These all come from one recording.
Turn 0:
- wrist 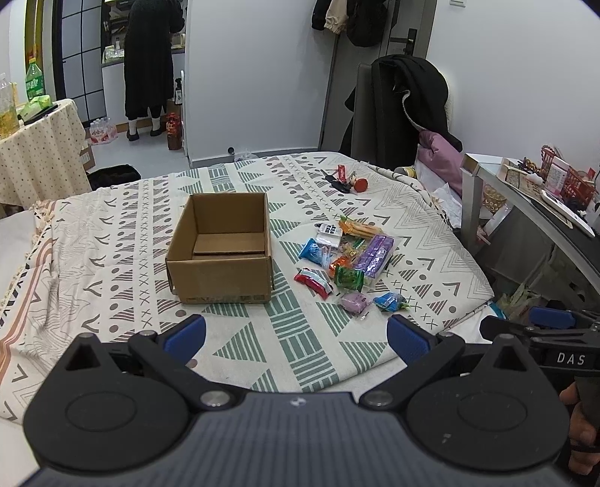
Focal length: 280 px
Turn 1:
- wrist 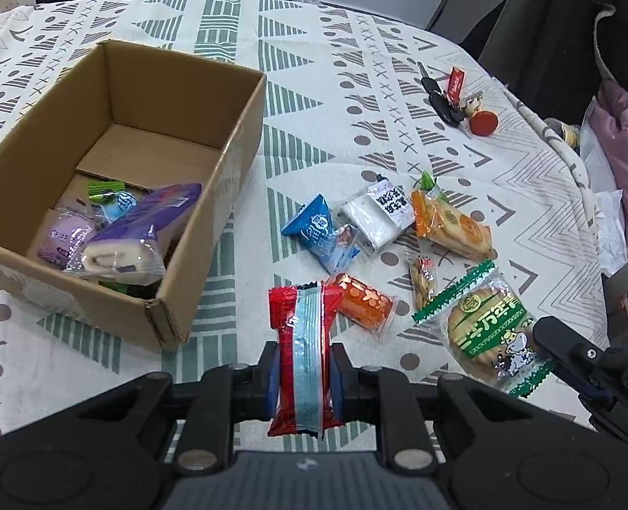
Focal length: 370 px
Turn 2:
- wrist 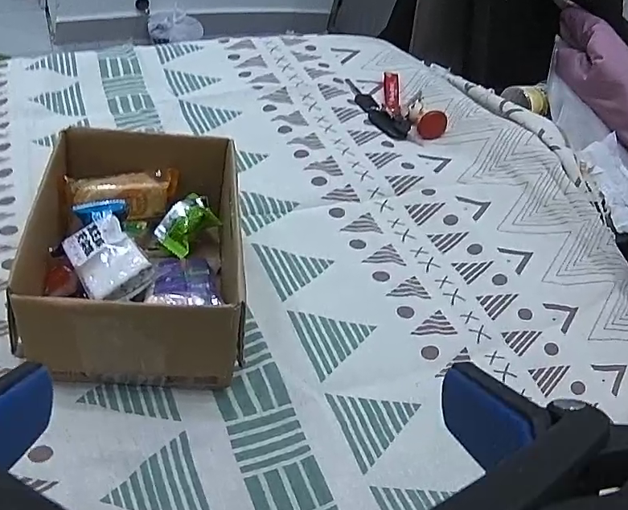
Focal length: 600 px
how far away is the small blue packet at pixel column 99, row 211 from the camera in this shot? The small blue packet at pixel column 99, row 211 sits about 0.464 metres away.
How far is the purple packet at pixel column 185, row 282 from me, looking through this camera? The depth is 0.404 metres.
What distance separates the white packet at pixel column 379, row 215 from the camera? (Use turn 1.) The white packet at pixel column 379, row 215 sits about 0.314 metres away.
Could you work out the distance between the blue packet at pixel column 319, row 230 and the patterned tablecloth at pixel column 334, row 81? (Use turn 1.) Looks like 0.235 metres.
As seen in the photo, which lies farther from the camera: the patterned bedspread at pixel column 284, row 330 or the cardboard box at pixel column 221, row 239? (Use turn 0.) The cardboard box lies farther out.
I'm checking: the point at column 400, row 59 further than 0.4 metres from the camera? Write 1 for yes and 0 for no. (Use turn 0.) 1
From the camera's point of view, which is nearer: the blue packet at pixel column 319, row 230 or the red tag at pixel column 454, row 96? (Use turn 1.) I'd say the blue packet.
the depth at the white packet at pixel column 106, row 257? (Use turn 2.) About 0.415 metres.
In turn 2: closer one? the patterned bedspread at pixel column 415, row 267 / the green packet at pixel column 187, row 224 That's the green packet.
